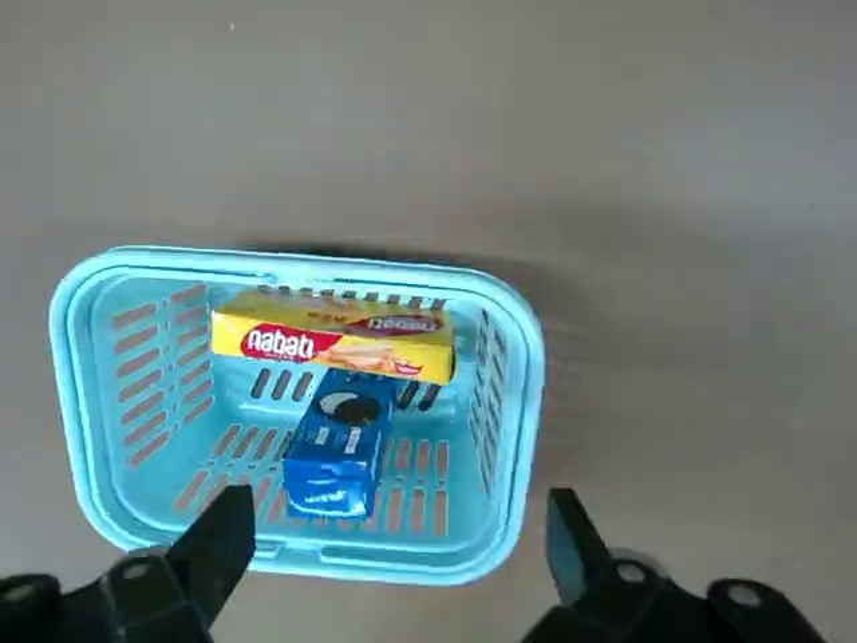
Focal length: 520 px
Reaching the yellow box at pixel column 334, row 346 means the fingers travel 7cm to the left, 0cm up and 26cm forward.
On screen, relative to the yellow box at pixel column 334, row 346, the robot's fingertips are lower.
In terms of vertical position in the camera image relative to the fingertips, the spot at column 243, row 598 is further down.
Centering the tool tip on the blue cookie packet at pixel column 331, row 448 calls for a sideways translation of 7cm to the left.
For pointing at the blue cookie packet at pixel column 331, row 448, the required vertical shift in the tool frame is down.
